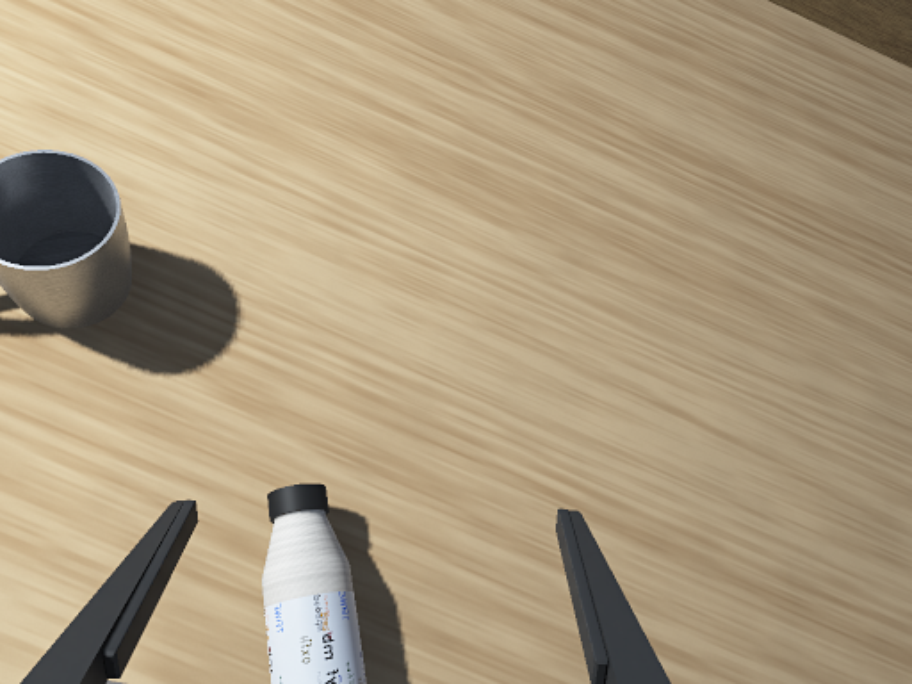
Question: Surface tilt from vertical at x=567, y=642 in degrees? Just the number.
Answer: 90

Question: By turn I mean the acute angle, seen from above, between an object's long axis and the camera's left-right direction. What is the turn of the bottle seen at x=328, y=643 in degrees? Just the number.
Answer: 78

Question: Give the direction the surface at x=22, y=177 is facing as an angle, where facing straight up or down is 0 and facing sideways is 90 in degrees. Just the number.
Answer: 89

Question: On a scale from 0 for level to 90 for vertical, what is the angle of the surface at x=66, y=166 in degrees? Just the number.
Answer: 89

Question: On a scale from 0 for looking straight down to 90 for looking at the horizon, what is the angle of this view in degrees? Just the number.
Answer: 29

